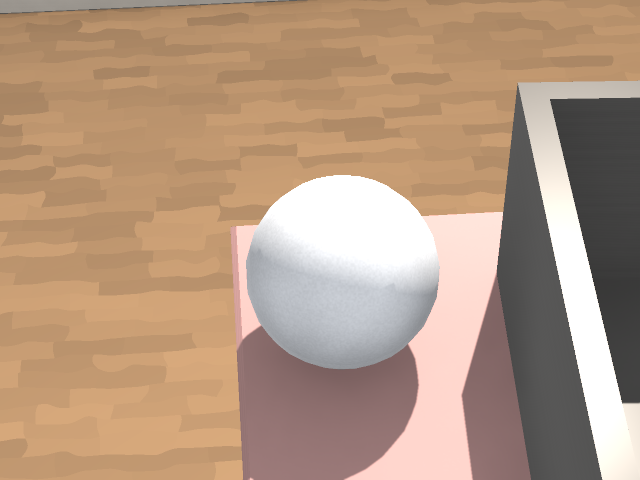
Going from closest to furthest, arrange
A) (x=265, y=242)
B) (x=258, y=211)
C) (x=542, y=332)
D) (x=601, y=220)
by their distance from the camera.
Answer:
1. (x=542, y=332)
2. (x=265, y=242)
3. (x=601, y=220)
4. (x=258, y=211)

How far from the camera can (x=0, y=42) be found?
6.371 feet

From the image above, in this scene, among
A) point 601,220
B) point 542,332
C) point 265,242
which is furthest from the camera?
point 601,220

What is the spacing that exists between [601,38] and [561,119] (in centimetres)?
158.4

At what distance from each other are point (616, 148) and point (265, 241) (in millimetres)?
106

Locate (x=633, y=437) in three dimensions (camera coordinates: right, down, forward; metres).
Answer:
(0.089, 0.056, 0.408)

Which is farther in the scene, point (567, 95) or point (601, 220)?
point (601, 220)

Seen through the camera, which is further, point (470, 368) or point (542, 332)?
point (470, 368)

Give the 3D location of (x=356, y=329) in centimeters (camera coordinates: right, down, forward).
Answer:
(1.0, 2.5, 39.8)

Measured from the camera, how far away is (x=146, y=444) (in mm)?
1424

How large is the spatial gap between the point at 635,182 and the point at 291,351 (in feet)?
0.38

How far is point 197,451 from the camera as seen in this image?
1418 mm

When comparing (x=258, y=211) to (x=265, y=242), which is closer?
(x=265, y=242)

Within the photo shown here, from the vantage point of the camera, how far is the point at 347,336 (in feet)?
1.31

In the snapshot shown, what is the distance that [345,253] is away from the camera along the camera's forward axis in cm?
39.4

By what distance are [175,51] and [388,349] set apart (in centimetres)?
155.7

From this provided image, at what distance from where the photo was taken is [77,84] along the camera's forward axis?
1871 mm

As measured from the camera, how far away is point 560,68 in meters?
1.90

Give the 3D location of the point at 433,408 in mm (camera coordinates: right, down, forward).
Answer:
(33, 49, 420)

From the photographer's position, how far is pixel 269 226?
0.41 m

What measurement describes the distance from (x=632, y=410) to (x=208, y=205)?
129.9 cm

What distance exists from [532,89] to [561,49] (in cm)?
155.5

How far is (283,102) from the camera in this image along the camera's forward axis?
72.48 inches
